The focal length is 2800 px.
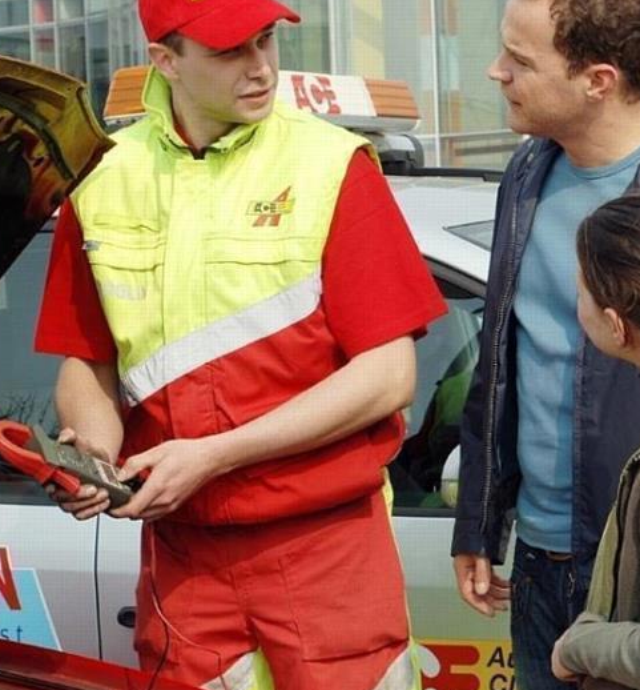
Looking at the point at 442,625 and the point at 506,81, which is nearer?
the point at 506,81

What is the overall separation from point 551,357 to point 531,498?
252 mm

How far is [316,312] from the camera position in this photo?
469 centimetres

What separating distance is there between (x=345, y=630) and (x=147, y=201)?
2.66ft

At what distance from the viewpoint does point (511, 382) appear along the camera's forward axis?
15.5 ft

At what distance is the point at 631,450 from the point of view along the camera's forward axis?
4.42 meters

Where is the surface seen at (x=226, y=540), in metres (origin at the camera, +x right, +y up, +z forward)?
(-0.16, -0.33, 4.74)

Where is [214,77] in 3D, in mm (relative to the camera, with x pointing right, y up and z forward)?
(-180, 456, 4781)

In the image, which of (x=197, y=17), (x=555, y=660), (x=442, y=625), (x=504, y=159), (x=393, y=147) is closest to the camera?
(x=555, y=660)

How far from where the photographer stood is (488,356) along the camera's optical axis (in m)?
4.71

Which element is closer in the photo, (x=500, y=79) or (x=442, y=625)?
(x=500, y=79)

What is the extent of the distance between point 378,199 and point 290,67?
67.3 feet

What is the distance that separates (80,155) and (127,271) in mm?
303

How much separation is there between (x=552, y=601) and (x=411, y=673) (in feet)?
1.19

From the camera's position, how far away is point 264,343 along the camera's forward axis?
4648 mm

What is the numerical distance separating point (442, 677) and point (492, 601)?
3.52 feet

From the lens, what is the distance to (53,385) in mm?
6530

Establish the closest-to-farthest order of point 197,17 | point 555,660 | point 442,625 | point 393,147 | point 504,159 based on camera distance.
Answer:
point 555,660, point 197,17, point 442,625, point 393,147, point 504,159

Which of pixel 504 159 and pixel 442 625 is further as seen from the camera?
pixel 504 159

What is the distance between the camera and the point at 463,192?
6.70 metres

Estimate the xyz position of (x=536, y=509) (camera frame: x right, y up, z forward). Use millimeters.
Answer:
(360, -273, 4639)

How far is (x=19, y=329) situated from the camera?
21.7 feet

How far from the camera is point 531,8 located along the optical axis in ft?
14.9
